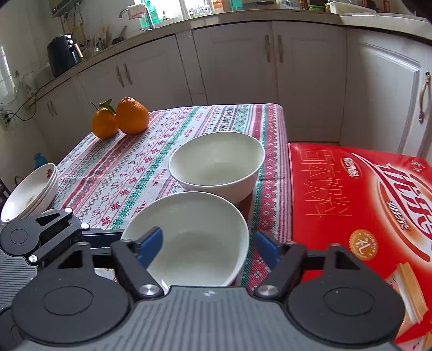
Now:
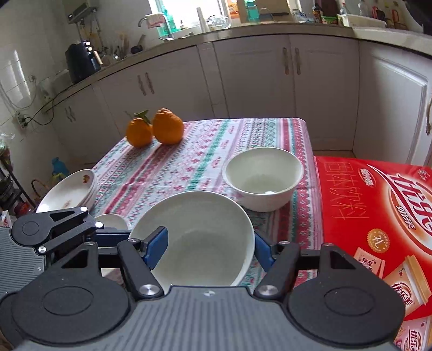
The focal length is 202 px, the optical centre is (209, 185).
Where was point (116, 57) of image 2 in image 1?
[97, 49]
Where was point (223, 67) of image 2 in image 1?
[202, 56]
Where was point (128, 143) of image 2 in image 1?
[94, 135]
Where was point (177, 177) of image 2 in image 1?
[133, 168]
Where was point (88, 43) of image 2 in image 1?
[69, 36]
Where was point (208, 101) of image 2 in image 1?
[187, 92]
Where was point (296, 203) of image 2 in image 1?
[260, 197]
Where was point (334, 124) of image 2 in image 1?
[320, 115]
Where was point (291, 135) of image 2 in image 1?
[264, 120]
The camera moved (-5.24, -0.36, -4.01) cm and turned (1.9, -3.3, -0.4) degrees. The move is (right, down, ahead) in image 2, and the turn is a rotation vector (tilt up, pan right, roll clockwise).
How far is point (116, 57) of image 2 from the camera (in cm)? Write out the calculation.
Match in image 1: (97, 49)
Lens distortion: too large to triangulate
Depth by eye ~ 118.0 cm
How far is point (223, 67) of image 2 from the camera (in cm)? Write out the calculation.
Match in image 1: (202, 56)
Lens distortion: too large to triangulate
Depth by eye ~ 90.6 cm
